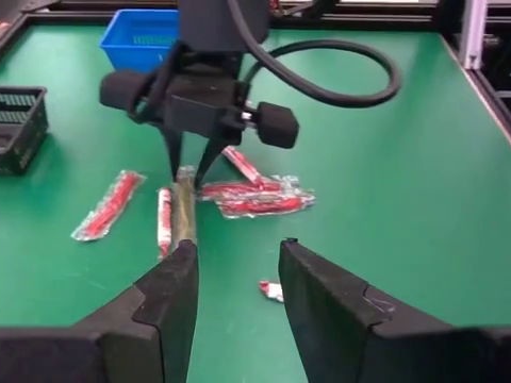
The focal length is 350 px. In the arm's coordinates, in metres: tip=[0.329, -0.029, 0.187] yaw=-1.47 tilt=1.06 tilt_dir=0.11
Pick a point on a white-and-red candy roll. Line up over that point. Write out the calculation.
White-and-red candy roll: pixel (164, 192)
Going straight down, the gripper lands: below the image
Gap right in the image ≈ -0.058 m
Gap up in the image ≈ 0.182 m
Image right, in the arm's axes = (cos(yaw), sin(yaw)) = (cos(-1.47), sin(-1.47)) = (0.101, -0.995)
Image up, in the arm's axes = (-sin(yaw), cos(yaw)) = (0.995, 0.101)
Move = gap right × image right + gap up × image up = -0.058 × (0.101, -0.995) + 0.182 × (0.995, 0.101) = (0.175, 0.076) m
Goal = tip + move = (0.329, -0.029) + (0.175, 0.076) = (0.504, 0.047) m
Distance to move = √(0.175² + 0.076²) = 0.191 m
Lined up already (within 0.02 m)? 0.191 ≥ 0.02, so no
